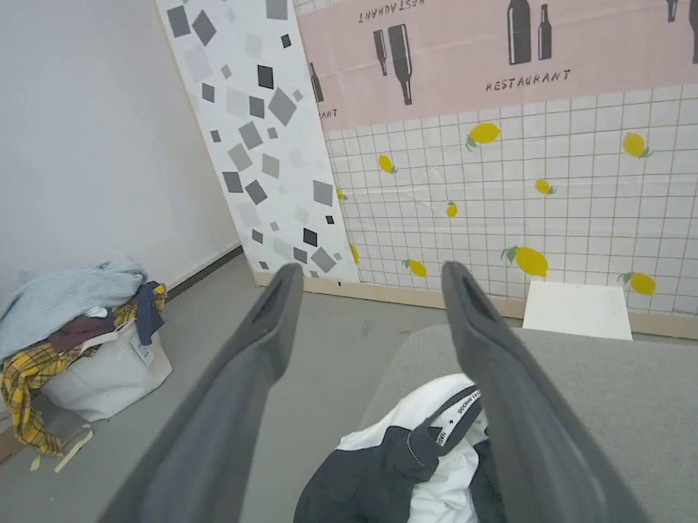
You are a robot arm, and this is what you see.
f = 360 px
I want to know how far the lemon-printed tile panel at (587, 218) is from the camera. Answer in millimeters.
829 mm
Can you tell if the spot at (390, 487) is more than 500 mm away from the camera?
No
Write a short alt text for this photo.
A gripper reaches toward a crumpled black and white garment on a grey surface, with patterned wall coverings behind it.
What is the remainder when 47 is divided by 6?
The remainder is 5, because 6 times 7 is 42.
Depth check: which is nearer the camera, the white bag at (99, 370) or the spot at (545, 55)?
The spot at (545, 55)
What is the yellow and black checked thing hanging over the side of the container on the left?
A plaid piece of clothing
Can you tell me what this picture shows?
Two dark gripper fingers point toward a bunched-up black and white garment on a grey surface, with a heap of clothes in a white bag to the left and a decorated wall behind.
